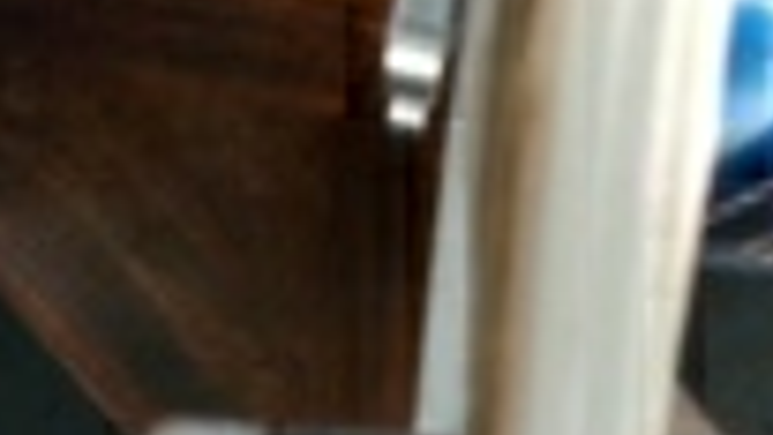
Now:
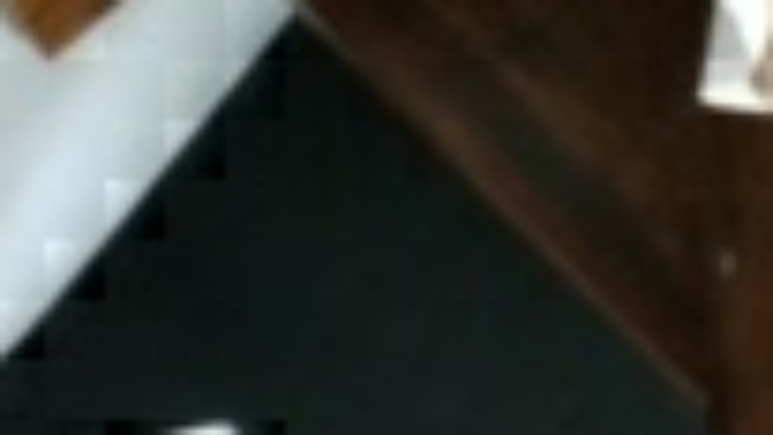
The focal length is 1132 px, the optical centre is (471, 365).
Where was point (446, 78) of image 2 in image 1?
[61, 266]
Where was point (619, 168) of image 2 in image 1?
[246, 381]
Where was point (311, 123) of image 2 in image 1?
out of view
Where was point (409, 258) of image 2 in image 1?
[18, 384]
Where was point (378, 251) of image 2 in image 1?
out of view
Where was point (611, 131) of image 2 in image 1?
[241, 341]
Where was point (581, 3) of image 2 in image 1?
[219, 204]
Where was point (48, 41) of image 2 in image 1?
out of view
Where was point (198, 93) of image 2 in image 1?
out of view
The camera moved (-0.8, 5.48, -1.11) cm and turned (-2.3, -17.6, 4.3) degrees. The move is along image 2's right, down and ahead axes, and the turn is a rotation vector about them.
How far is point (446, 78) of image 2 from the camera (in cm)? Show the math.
Same point in image 1: (61, 266)
Lens distortion: small
Without the rotation = (61, 266) rotated by (2.3, 17.6, -4.3) degrees = (417, 244)
Disparity in y = 244 - 78 = 166 px
Pixels from centre = 244 - 365 = -121 px
Depth = (focal length * move down - pixels from centre * move ahead) / disparity = (1132 * 5.48 - (-121) * (-1.11)) / 166 = (6203.36 - 134.31) / 166 = 6069.05 / 166 = 36.6 cm
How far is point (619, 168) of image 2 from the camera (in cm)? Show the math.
Same point in image 1: (246, 381)
Lens distortion: small
Without the rotation = (246, 381) rotated by (2.3, 17.6, -4.3) degrees = (597, 339)
Disparity in y = 339 - 168 = 171 px
Pixels from centre = 339 - 365 = -26 px
Depth = (focal length * move down - pixels from centre * move ahead) / disparity = (1132 * 5.48 - (-26) * (-1.11)) / 171 = (6203.36 - 28.86) / 171 = 6174.5 / 171 = 36.1 cm
